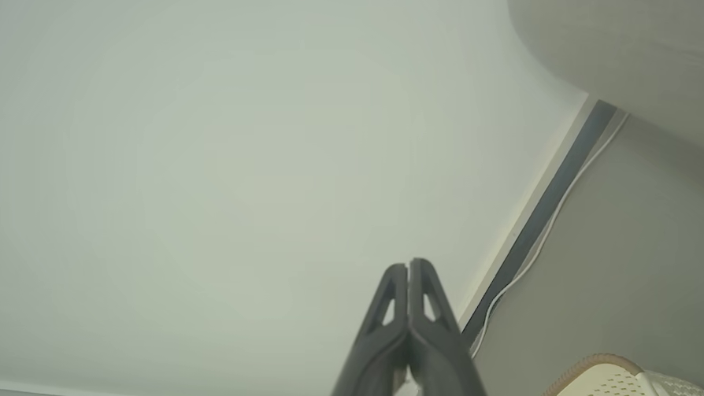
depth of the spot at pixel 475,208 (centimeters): 77.5
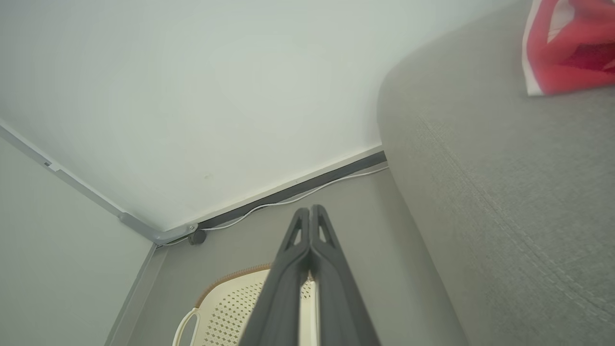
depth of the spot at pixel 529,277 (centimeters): 16.2
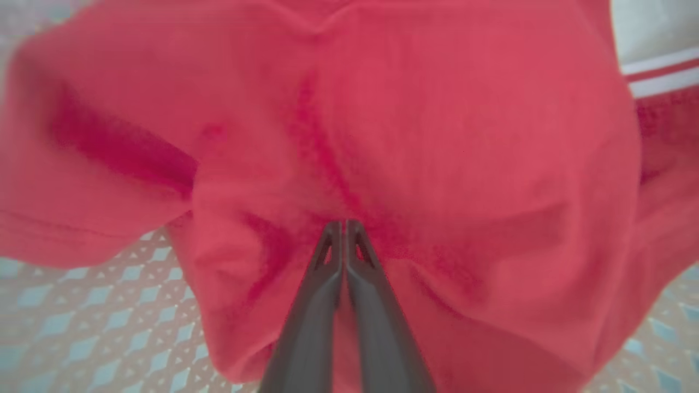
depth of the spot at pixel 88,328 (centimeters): 11.5
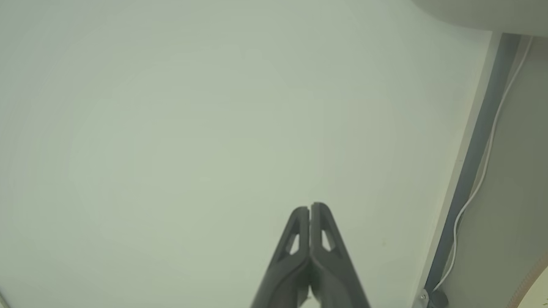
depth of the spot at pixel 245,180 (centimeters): 74.1
